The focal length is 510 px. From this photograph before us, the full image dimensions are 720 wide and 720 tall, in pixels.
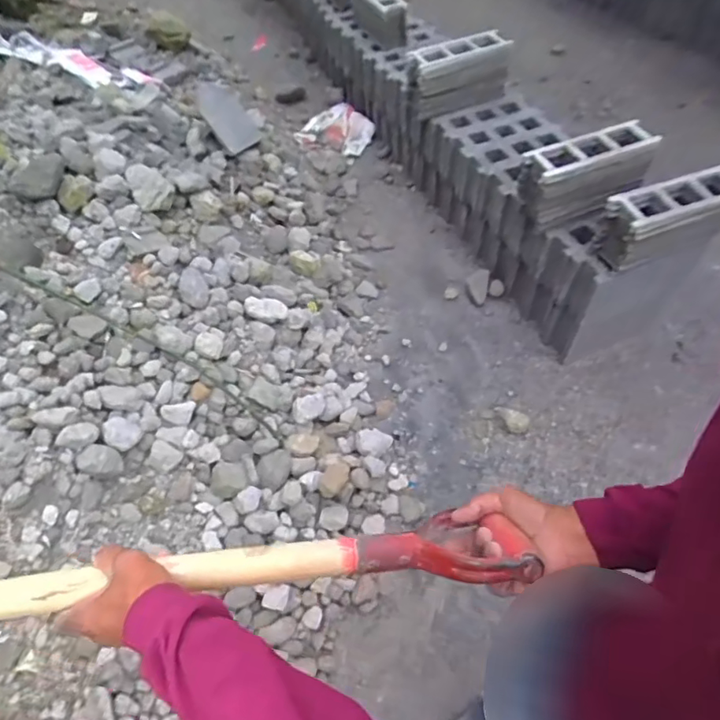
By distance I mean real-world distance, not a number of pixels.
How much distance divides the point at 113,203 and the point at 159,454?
0.908m

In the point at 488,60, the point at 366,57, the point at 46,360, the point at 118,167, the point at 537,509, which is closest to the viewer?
the point at 537,509

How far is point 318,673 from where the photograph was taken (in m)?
1.262

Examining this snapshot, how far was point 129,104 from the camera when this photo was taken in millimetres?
2227

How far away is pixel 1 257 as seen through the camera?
1509 mm

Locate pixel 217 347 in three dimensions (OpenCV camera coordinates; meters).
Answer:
(-0.445, -0.041, 1.612)

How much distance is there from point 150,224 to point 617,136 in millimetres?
1570

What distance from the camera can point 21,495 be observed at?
120.3cm

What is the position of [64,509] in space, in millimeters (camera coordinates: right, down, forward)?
(-718, 362, 1249)

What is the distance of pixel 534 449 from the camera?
165.0cm

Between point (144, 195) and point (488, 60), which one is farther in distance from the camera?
point (488, 60)

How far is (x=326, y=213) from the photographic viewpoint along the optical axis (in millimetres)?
2298

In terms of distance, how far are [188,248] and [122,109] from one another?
0.853m

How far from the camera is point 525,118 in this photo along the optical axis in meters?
2.090

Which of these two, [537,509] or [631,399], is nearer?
[537,509]

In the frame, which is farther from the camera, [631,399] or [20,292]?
[631,399]

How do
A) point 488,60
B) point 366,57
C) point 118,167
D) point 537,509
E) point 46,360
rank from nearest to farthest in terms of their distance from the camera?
point 537,509, point 46,360, point 118,167, point 488,60, point 366,57

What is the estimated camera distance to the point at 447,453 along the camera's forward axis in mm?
1648

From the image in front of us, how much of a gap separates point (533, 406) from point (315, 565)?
4.596 ft

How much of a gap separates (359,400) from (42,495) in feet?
3.049

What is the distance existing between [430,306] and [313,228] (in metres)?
0.596

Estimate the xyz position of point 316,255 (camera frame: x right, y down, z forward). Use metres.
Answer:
(-0.174, -0.416, 2.050)

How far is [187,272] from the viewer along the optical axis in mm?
1695
